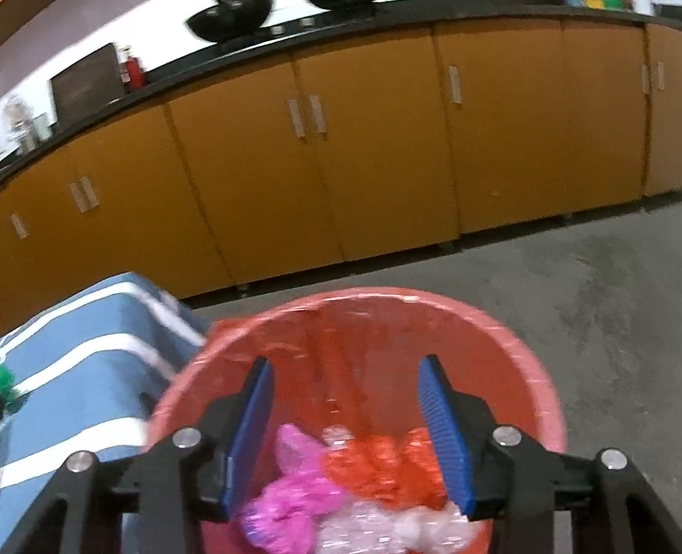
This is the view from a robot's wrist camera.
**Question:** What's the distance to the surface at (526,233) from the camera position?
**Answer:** 119.3 cm.

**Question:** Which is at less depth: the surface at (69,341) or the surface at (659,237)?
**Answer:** The surface at (69,341).

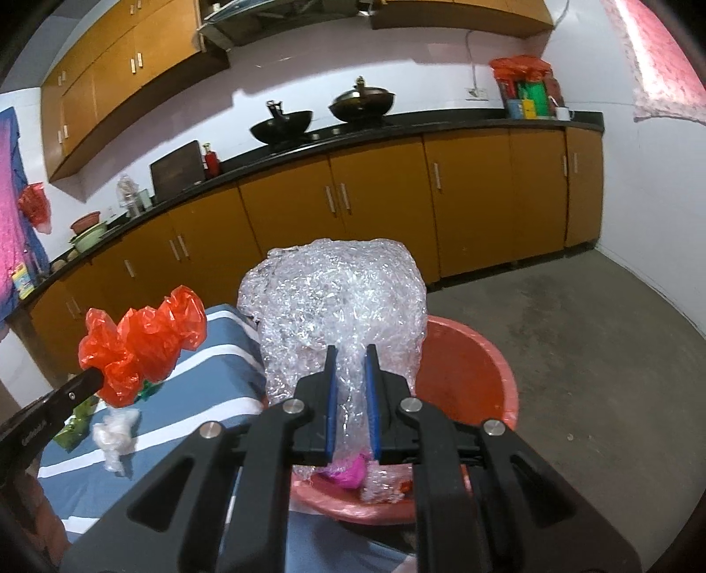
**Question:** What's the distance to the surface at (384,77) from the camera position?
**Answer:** 120.2 cm.

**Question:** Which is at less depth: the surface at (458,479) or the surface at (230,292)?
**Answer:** The surface at (458,479).

